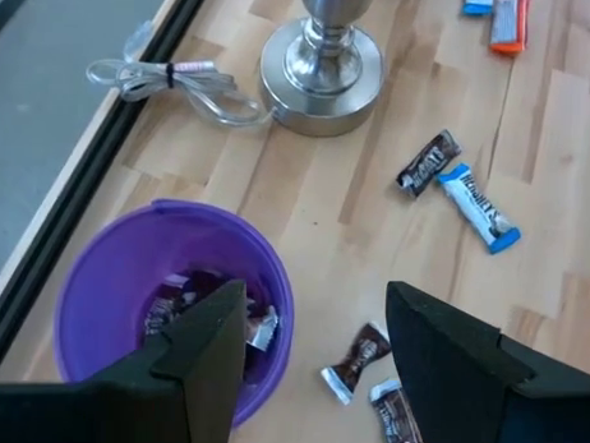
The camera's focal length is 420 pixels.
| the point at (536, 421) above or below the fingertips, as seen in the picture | Below. |
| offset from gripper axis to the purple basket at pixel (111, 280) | Left 133 millimetres / down 83 millimetres. |
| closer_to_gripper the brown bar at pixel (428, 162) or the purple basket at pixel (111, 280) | The purple basket. |
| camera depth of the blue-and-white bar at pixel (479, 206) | 393 millimetres. |
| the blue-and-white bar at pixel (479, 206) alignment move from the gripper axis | Right 179 millimetres / down 61 millimetres. |
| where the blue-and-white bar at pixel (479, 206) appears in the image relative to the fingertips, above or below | Above. |
